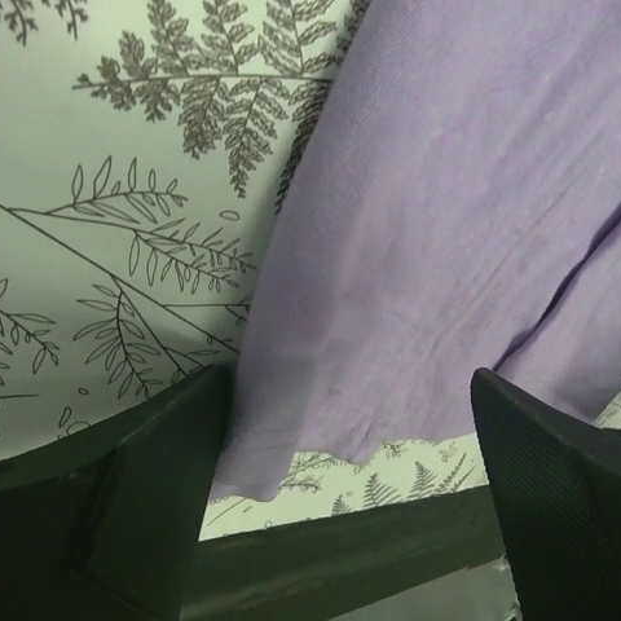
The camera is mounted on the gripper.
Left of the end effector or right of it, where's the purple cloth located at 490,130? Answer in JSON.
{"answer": "right"}
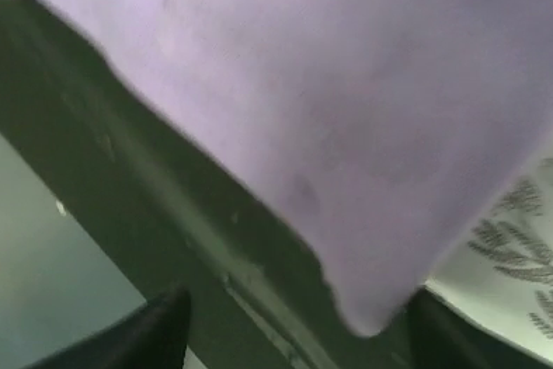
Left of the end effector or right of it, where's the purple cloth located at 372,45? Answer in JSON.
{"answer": "right"}
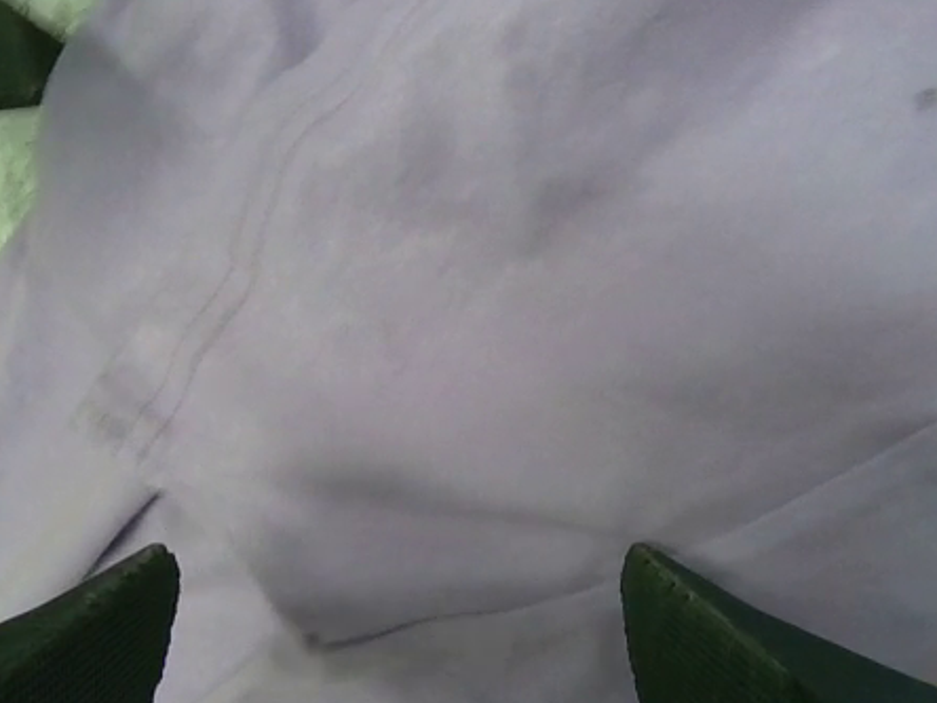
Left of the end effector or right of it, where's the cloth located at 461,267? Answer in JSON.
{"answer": "right"}
